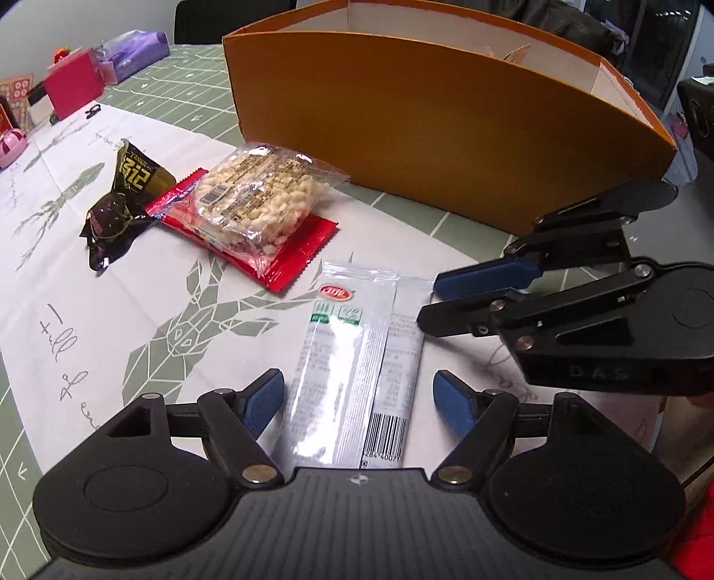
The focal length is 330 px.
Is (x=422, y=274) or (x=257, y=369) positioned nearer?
(x=257, y=369)

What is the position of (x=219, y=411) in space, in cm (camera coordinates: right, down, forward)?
(-4.1, 3.3, 8.8)

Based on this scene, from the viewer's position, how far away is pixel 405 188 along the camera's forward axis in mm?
222

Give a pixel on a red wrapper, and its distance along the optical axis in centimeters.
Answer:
[290,249], 19.8 centimeters

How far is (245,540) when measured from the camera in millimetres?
40

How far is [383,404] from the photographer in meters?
0.150

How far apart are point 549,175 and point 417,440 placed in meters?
0.166

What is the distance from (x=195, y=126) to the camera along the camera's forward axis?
30.1cm

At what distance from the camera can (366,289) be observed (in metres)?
0.187

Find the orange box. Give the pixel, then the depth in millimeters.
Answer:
(446, 133), 175 millimeters

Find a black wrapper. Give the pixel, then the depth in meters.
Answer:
[120,200], 0.199 meters

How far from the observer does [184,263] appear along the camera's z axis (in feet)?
0.659

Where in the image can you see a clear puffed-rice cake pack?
[259,196]

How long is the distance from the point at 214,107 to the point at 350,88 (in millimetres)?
248

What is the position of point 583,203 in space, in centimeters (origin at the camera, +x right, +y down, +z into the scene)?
(12.0, -5.0, 14.2)

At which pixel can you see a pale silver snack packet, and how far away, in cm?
[352,361], 16.1 cm

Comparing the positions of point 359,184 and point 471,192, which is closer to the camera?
point 471,192

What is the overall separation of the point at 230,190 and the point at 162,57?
68.6 centimetres

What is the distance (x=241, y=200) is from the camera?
0.603 feet

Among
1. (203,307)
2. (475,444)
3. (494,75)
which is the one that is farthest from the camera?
(203,307)

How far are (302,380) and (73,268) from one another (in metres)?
0.224

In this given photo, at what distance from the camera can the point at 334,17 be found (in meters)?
0.261
